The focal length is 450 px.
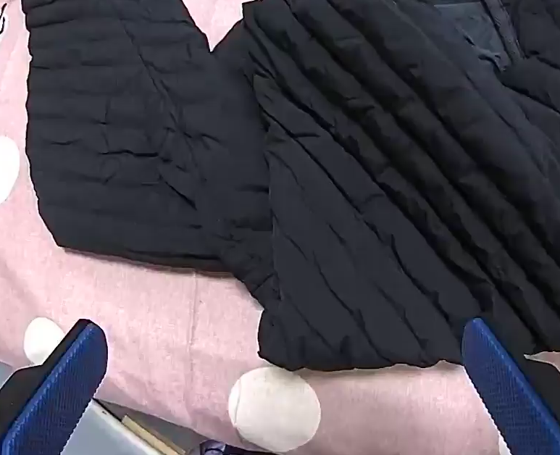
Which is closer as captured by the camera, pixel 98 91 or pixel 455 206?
pixel 455 206

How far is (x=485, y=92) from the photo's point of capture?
21.6 centimetres

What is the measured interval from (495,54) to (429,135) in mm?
66

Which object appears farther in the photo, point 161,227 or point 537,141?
point 161,227

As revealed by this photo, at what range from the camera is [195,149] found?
28.8 cm

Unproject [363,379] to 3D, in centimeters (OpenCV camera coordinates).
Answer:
(5.8, 10.7, 29.5)

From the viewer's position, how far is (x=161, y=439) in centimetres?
91.3

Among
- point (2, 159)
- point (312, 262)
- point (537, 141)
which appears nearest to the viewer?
point (537, 141)

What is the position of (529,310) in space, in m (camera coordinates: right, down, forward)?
(0.152, 0.053, 0.236)

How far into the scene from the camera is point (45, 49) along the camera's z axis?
0.361 m

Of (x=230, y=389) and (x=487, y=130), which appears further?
(x=230, y=389)

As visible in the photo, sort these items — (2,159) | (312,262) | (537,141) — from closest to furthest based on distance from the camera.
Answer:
(537,141), (312,262), (2,159)

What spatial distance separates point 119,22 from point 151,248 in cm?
20.8

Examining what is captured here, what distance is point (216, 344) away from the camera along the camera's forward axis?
0.320 m

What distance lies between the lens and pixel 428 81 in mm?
222

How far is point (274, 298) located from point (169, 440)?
2.677 ft

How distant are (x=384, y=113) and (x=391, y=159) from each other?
1.12 inches

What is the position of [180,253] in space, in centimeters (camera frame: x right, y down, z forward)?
(-6.7, 1.8, 29.2)

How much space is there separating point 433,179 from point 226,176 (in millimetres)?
130

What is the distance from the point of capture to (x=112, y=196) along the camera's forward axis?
0.313m

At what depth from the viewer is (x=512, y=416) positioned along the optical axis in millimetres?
82

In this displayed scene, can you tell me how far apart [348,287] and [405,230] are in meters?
0.051

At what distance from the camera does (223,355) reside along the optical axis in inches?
12.57
